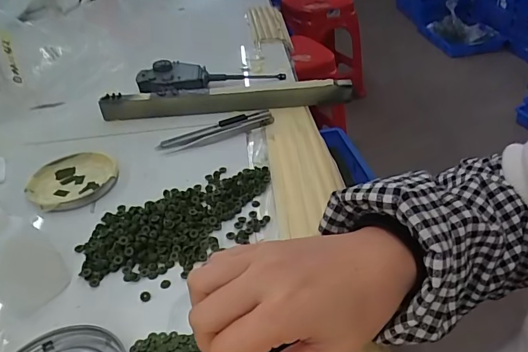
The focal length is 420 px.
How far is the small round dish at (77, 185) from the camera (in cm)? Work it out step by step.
Opposite edges: (27, 198), (117, 163)
Physical size: about 9.3 cm
Size in pixels = sqrt((117 - 27)^2 + (198 - 163)^2) = 97 px
Depth = focal length * physical size / size in pixels = 420 * 9.3 / 97 = 40.3 cm
